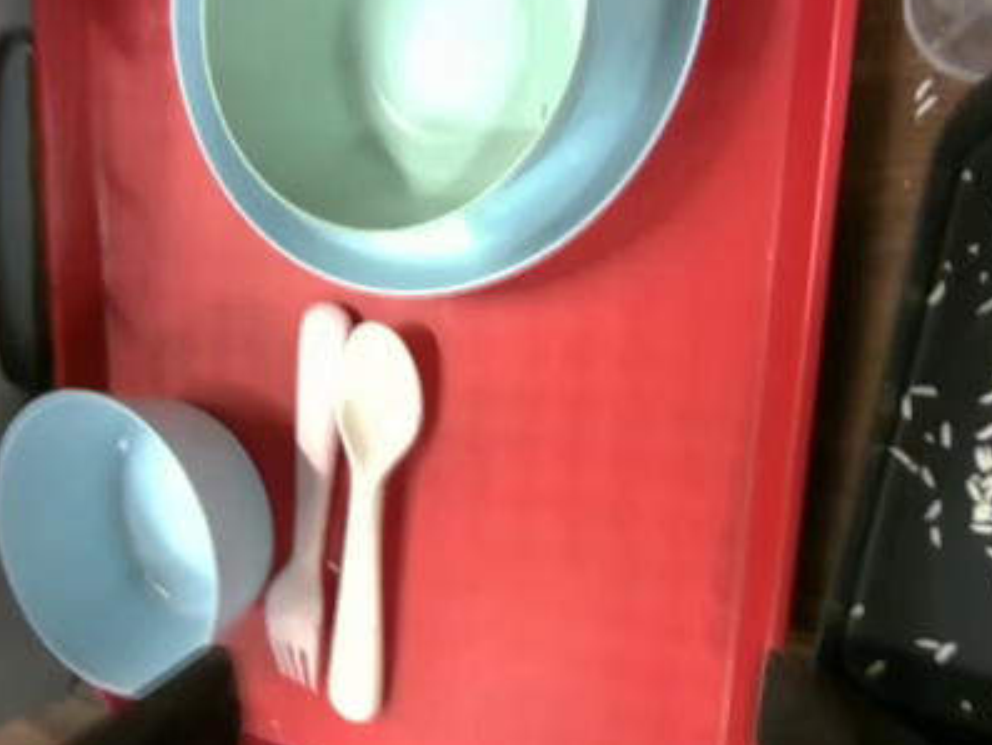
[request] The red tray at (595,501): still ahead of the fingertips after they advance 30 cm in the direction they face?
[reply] No
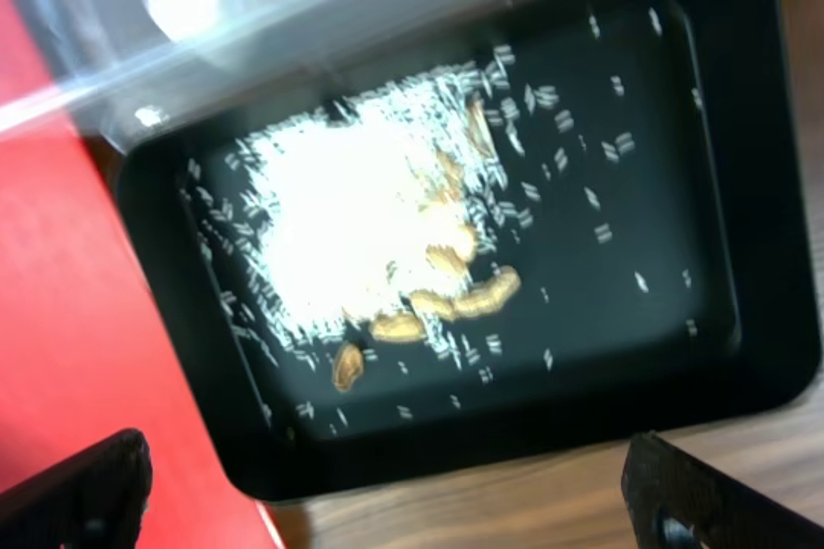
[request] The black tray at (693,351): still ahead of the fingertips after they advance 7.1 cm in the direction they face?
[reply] Yes
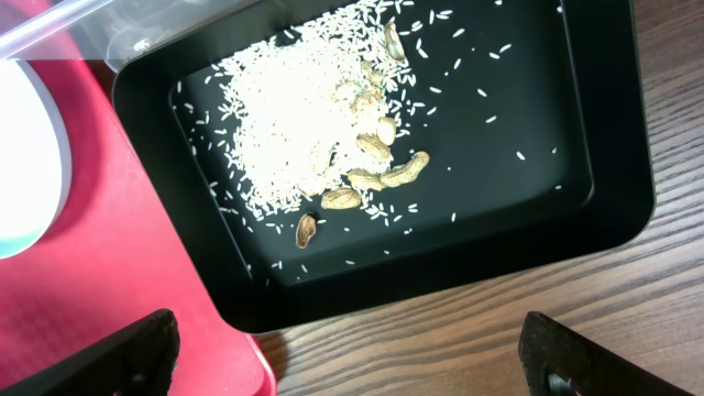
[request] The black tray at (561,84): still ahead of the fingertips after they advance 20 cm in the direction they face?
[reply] No
